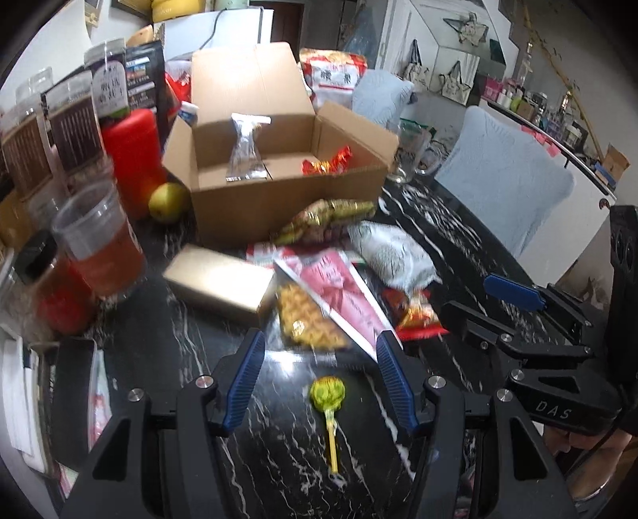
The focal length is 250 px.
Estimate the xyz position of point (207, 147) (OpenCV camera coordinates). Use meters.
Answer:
(-0.196, -0.218, 0.365)

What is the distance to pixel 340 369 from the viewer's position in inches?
7.85

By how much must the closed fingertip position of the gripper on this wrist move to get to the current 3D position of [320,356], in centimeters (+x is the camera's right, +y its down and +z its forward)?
(0.2, 3.3, 5.4)

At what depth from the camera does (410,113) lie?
1892 mm

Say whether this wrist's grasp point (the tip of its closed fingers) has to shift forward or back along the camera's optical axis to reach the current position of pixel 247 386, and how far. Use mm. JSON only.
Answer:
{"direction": "back", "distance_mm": 43}

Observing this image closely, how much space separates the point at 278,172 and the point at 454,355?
37.8cm

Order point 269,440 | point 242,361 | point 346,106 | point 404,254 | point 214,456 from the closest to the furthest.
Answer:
point 214,456, point 242,361, point 269,440, point 404,254, point 346,106

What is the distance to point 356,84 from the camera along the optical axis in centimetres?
48.6

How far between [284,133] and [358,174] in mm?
241

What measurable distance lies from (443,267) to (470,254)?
0.077 metres

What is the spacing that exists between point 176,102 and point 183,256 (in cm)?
33.0

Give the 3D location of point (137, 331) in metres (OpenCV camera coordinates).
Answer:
(-0.180, 0.061, 0.190)

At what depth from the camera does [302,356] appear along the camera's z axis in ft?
0.668

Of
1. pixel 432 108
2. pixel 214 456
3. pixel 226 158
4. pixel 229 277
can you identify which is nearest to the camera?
pixel 214 456

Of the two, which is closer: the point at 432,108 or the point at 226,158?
the point at 226,158

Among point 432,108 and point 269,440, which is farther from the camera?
point 432,108

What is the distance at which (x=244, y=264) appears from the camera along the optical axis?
0.213 m

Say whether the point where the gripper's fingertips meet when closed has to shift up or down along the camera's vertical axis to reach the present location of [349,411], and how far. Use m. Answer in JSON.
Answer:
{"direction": "down", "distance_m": 0.081}

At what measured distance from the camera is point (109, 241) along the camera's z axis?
0.545ft

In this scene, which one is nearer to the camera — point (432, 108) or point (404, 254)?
point (404, 254)

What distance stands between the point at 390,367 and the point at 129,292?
26.4 centimetres

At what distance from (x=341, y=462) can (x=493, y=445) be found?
0.469 ft

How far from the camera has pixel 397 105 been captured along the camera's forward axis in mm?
606

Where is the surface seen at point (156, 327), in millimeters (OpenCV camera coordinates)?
(-159, 57, 198)

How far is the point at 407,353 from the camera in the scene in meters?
0.214

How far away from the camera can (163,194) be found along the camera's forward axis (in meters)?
0.257

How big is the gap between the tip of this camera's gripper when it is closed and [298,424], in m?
0.094
